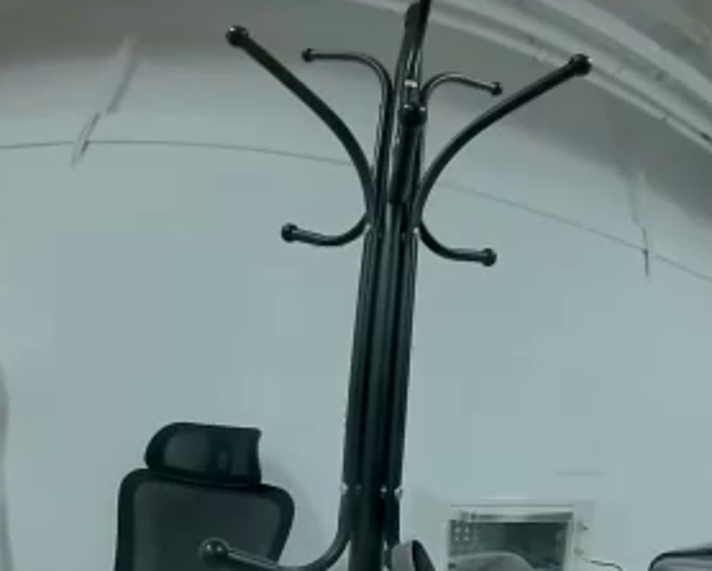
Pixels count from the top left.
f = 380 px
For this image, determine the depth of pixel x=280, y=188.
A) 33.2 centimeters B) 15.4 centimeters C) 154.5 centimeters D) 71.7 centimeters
C)
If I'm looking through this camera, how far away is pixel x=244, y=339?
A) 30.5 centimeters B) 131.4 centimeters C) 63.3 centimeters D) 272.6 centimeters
B)
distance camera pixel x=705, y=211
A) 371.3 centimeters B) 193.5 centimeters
B)
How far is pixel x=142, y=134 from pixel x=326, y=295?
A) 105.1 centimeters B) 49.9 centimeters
A)
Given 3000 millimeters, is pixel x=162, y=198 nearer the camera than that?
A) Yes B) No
A)
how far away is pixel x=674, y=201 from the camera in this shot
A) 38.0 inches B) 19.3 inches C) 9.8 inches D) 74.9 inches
D)
